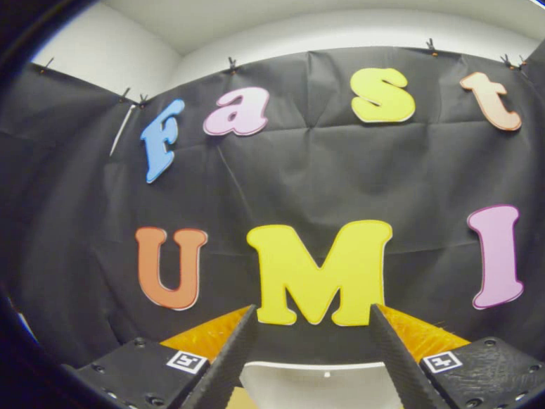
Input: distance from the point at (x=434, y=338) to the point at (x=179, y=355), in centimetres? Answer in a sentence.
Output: The vector from the point at (x=434, y=338) to the point at (x=179, y=355) has a length of 12.0 cm.
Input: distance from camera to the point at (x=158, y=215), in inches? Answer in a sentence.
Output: The z-distance from the camera to the point at (x=158, y=215) is 26.7 in.
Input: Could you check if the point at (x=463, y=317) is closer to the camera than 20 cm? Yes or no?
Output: No
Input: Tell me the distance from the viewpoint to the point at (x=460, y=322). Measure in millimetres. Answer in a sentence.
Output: The point at (x=460, y=322) sits 319 mm from the camera.
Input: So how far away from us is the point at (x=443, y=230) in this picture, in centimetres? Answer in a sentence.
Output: The point at (x=443, y=230) is at a depth of 40.0 cm.
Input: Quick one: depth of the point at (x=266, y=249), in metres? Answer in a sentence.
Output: The camera is separated from the point at (x=266, y=249) by 0.540 m.
